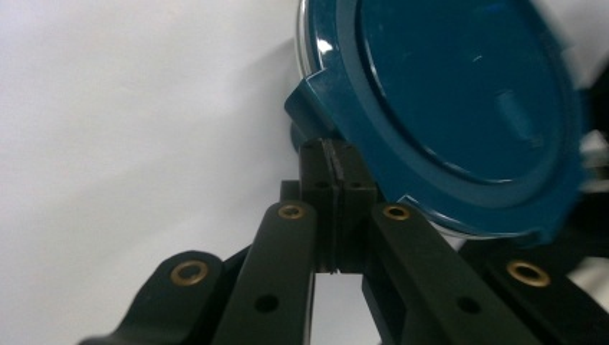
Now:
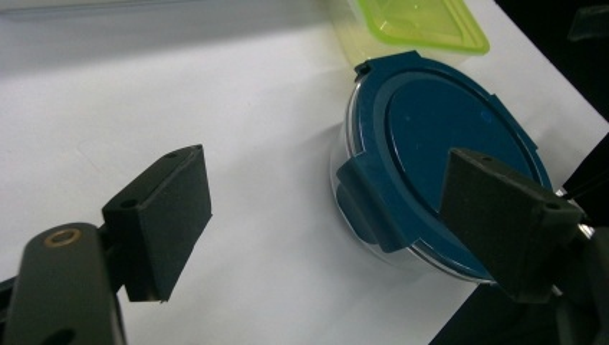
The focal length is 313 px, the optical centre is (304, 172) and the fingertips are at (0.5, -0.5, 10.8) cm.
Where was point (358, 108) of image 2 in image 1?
[312, 3]
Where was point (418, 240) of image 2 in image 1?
[404, 198]
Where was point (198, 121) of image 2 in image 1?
[97, 43]
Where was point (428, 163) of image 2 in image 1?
[422, 80]
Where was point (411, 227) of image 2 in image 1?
[394, 180]
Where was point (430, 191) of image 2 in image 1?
[422, 122]
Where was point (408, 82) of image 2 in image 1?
out of view
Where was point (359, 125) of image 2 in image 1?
[315, 30]
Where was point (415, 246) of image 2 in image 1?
[400, 206]
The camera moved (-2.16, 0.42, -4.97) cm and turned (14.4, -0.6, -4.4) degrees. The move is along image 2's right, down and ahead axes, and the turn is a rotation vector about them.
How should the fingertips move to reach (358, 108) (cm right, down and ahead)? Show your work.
Match in image 1: (312, 3)
Lens distortion: small
Corrected for the turn = (312, 3) rotated by (-14.4, 0.6, 4.4) degrees = (323, 95)
Disparity in x = 323 - 358 = -35 px
Pixels from centre = 323 - 304 = 19 px
Depth = (focal length * move right - pixels from centre * move ahead) / disparity = (313 * (-2.16) - 19 * (-4.97)) / (-35) = (-676.08 - (-94.43)) / (-35) = -581.65 / (-35) = 16.6 cm
Right of the camera = (x - centre x) * depth / focal length = (358 - 304) * 16.6 / 313 = 2.9 cm
Down from the camera = (y - centre y) * depth / focal length = (108 - 172) * 16.6 / 313 = -3.4 cm
Offset = (right, down, depth) - fingertips = (2.9, -3.4, 16.6) - (0.5, -0.5, 10.8) = (2.4, -2.9, 5.8) cm
Between the fingers? no
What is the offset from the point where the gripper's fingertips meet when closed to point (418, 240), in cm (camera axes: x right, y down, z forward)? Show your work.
Match in image 1: (404, 198)
Lens distortion: small
Corrected for the turn = (404, 198) rotated by (-14.4, 0.6, 4.4) degrees = (408, 289)
Disparity in y = 289 - 240 = 49 px
Pixels from centre = 289 - 172 = 117 px
Depth = (focal length * move down - pixels from centre * move ahead) / disparity = (313 * 0.42 - 117 * (-4.97)) / 49 = (131.46 - (-581.49)) / 49 = 712.95 / 49 = 14.6 cm
Right of the camera = (x - centre x) * depth / focal length = (418 - 304) * 14.6 / 313 = 5.3 cm
Down from the camera = (y - centre y) * depth / focal length = (240 - 172) * 14.6 / 313 = 3.2 cm
Offset = (right, down, depth) - fingertips = (5.3, 3.2, 14.6) - (0.5, -0.5, 10.8) = (4.8, 3.7, 3.8) cm
Between the fingers? no
